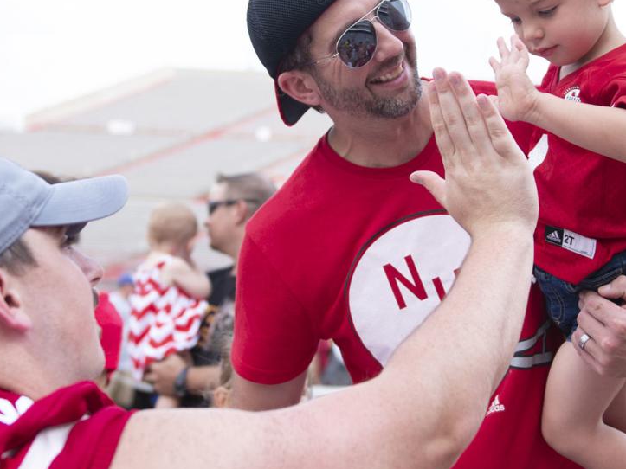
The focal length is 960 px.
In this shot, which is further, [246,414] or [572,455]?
[572,455]

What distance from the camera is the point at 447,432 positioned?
127 cm

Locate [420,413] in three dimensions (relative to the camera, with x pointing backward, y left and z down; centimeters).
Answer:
(-125, -14, 23)

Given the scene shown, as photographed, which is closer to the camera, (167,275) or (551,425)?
(551,425)

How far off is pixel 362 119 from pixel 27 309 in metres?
1.14

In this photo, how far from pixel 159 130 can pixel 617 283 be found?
29.5 m

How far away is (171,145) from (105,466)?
1128 inches

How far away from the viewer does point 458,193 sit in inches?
62.7

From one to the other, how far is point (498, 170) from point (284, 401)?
44.1 inches

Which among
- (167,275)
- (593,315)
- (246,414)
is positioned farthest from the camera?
(167,275)

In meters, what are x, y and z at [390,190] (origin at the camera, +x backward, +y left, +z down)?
(-2.27, -0.18, -0.10)

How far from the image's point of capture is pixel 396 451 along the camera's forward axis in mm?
1226

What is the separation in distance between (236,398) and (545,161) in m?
0.98

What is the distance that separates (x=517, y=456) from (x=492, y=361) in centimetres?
100

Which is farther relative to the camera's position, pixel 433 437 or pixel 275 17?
pixel 275 17

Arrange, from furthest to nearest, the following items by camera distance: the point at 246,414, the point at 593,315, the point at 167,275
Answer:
1. the point at 167,275
2. the point at 593,315
3. the point at 246,414

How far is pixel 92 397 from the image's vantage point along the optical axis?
51.3 inches

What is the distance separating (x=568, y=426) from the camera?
217cm

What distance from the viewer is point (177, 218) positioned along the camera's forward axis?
5404 millimetres

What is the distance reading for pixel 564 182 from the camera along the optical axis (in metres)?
2.18

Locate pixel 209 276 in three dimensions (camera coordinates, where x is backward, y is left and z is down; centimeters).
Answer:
(-526, 57, 23)

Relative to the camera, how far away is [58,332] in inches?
57.3

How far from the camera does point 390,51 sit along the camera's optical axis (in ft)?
7.61
